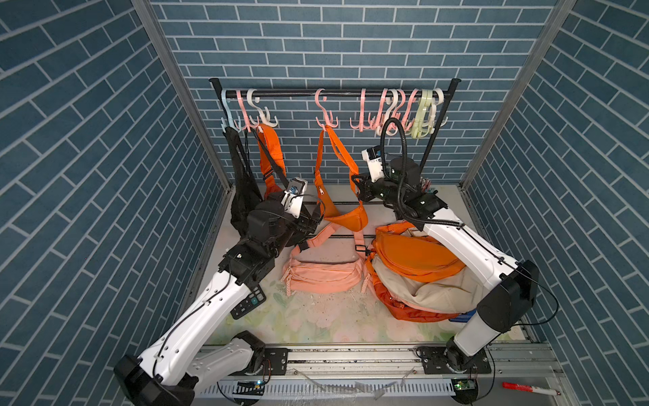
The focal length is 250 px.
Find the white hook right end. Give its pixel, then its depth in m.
(438, 95), 0.656 m
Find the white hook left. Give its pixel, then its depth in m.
(262, 119), 0.726 m
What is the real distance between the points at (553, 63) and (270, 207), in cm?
95.4
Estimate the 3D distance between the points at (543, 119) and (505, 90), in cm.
19.1
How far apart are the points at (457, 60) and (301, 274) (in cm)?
89.6
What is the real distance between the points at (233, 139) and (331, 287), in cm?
56.9
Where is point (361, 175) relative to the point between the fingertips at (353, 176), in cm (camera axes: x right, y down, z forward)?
2.2, 0.3, -5.5
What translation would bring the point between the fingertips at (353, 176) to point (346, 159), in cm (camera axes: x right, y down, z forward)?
-2.1, -4.8, -3.3
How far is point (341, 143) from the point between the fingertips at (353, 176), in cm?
10.4
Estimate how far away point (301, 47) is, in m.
0.80
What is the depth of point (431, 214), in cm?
54.8
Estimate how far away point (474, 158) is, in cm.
114.8
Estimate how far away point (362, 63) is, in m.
0.83
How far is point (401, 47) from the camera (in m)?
0.80
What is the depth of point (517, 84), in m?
0.88
